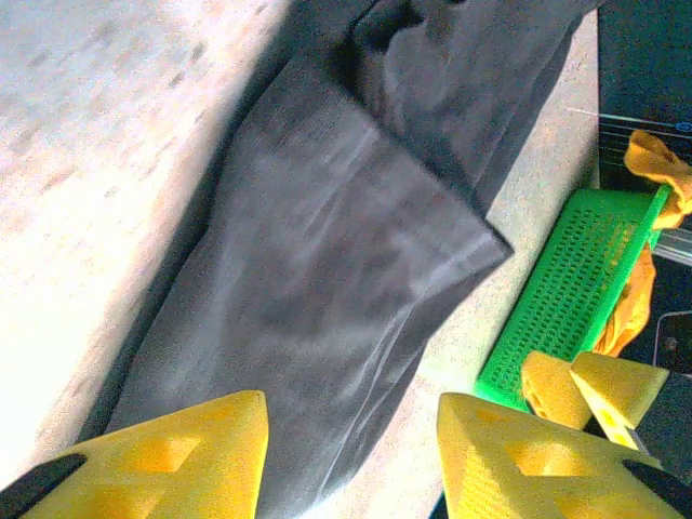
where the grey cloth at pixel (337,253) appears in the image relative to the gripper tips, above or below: above
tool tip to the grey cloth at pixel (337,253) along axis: 9.7 cm
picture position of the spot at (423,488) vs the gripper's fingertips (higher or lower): lower
